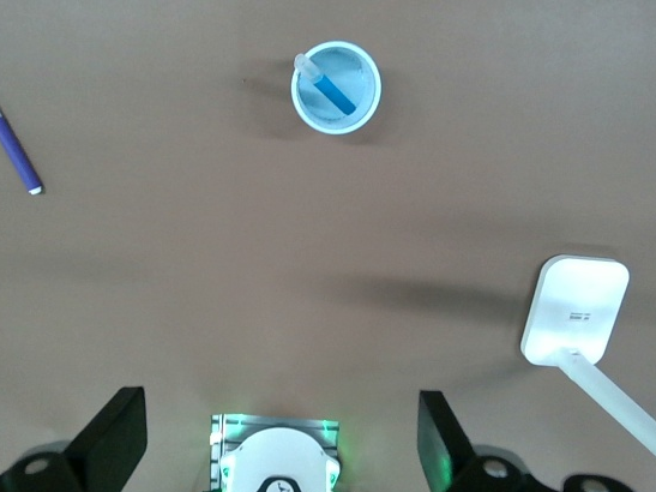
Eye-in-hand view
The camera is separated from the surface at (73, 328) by 0.65 m.
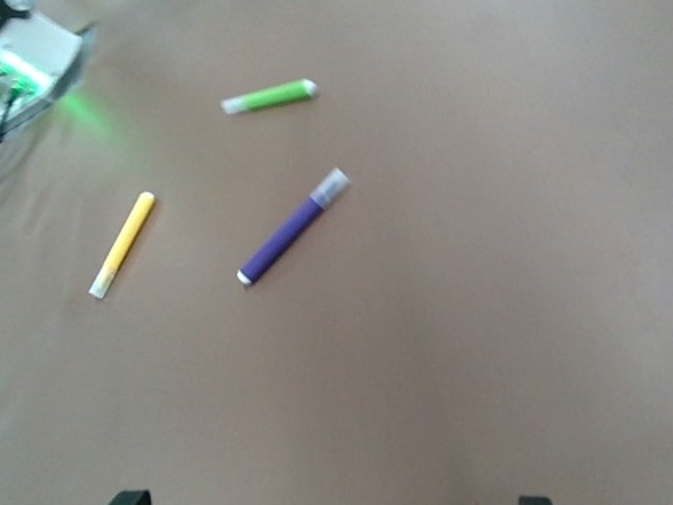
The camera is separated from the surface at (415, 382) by 0.41 m.
